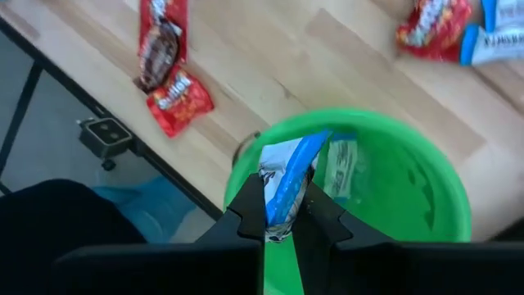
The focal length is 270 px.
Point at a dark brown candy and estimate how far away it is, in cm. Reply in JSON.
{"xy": [159, 50], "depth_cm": 31.7}
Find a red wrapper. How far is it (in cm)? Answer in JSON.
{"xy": [178, 101], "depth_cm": 33.1}
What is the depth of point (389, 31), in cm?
26.2
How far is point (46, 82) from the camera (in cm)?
145.3
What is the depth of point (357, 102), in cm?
28.6
